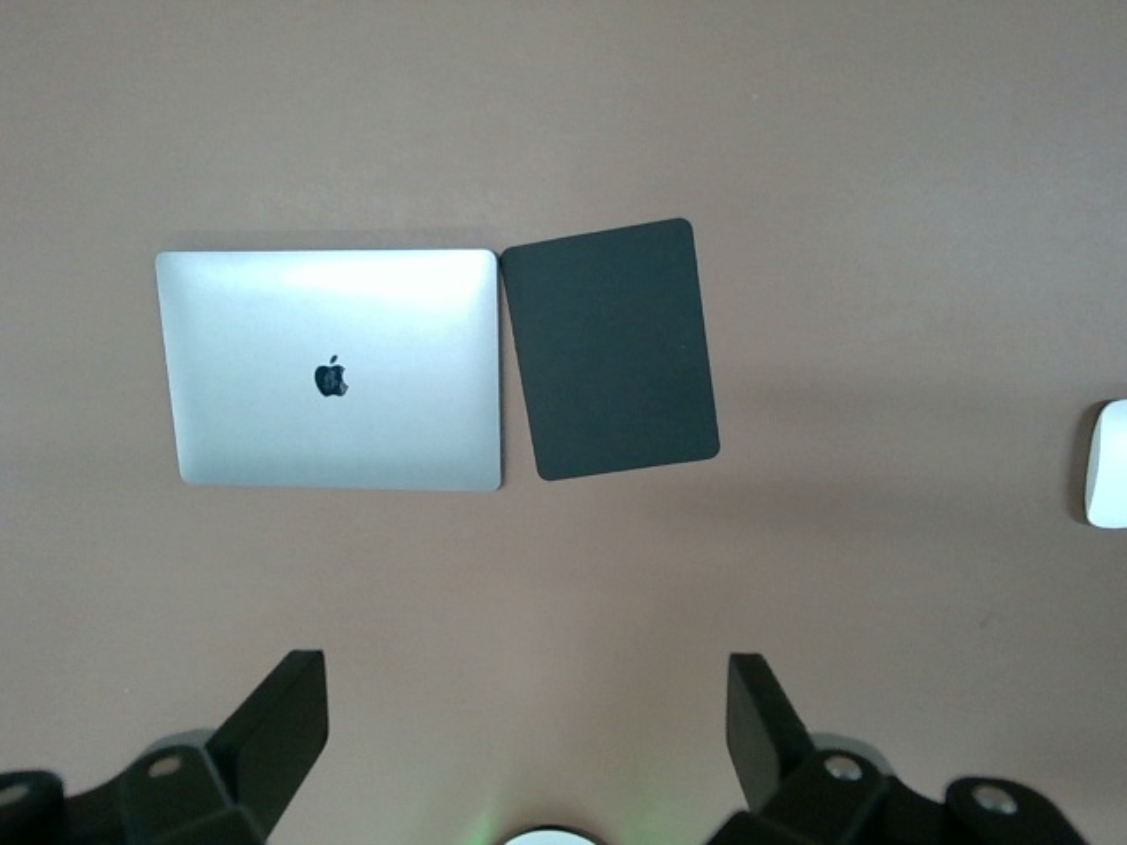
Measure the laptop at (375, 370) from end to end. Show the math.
Real span ~ 30.1 cm
Edges: (168, 370), (499, 370)
Span in the image = 499 - 168 = 331 px
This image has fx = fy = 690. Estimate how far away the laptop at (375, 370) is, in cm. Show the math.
Distance from the camera = focal length * real span / span in the image = 690 * 30.1 / 331 = 62.7 cm
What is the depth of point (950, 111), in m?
0.541
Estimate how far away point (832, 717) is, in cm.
64.6
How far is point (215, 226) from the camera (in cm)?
59.0
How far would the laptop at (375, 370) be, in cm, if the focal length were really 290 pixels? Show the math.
Distance from the camera = focal length * real span / span in the image = 290 * 30.1 / 331 = 26.4 cm
